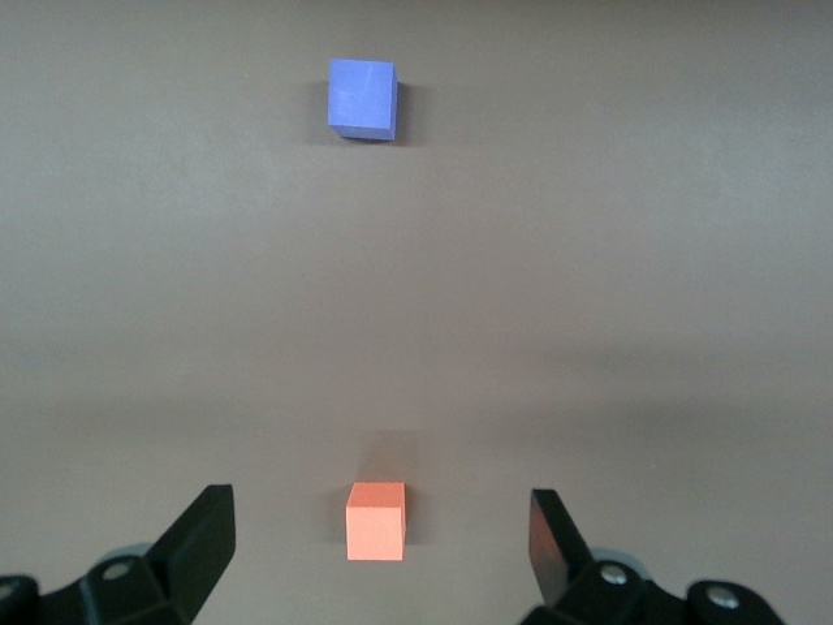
the cube at (378, 501) up/down from approach axis (gripper frame): Down: 7.6 inches
TCP lateral offset to the blue block: Left: 1.6 inches
the cube at (378, 501) left/right of gripper: Left
